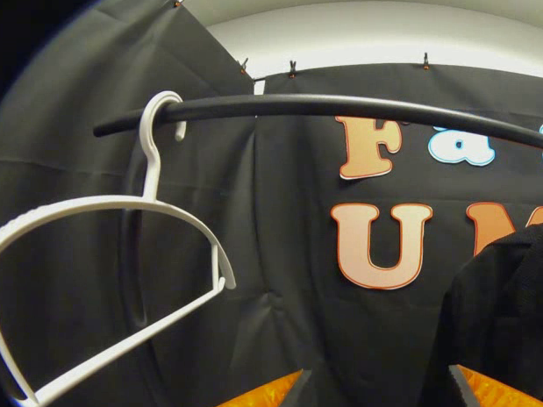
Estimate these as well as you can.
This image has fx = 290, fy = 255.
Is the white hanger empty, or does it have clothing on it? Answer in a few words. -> It is empty
Estimate the distance that separates the spot @ (521, 321) and the black rail @ (346, 108). -> They're about 306 millimeters apart.
Compared with the surface at (227, 311), is the black rail @ (346, 108) closer to the camera? Write 1 for yes and 0 for no. -> 1
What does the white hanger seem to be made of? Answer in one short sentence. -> It seems to be made of plastic.
Tell me how far into the scene the spot @ (521, 321) sits, measured from the camera. -> Approximately 183 millimeters.
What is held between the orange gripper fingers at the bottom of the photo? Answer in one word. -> Nothing
